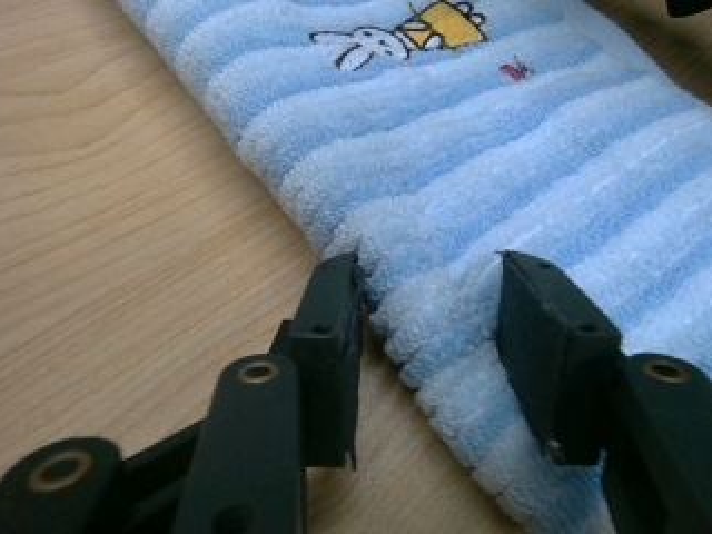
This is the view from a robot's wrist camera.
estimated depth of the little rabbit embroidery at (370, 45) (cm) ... 14.1
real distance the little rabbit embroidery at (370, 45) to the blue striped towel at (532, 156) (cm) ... 6.1
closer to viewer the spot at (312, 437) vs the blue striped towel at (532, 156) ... spot at (312, 437)
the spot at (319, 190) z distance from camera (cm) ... 10.2
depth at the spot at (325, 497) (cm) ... 9.4
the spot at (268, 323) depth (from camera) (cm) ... 11.2
